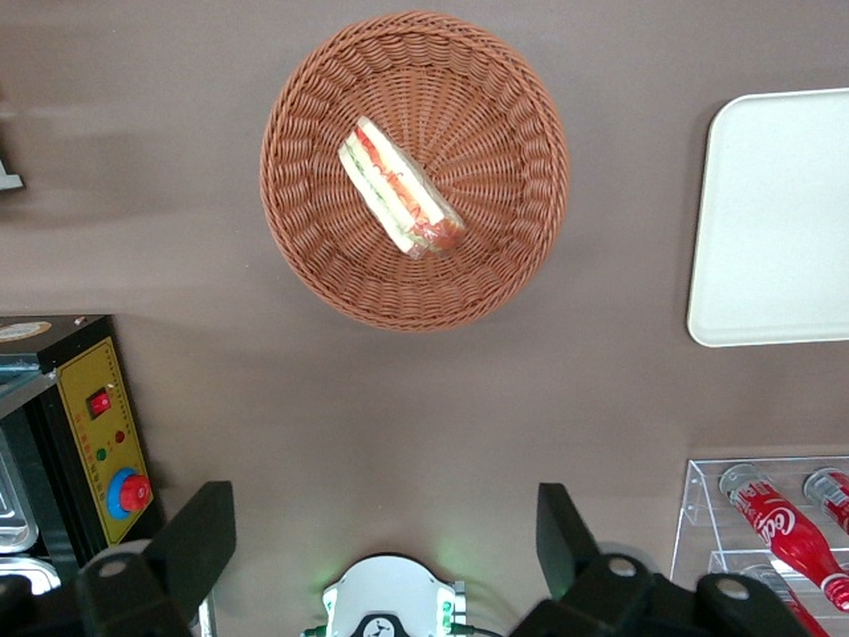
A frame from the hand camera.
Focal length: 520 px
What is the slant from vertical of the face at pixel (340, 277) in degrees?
about 31°

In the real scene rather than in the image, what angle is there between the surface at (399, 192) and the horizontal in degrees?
about 44°

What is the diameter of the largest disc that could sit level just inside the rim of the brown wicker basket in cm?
about 27 cm

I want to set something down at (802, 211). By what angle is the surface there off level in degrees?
about 0°

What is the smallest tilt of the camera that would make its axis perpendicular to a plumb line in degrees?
about 70°

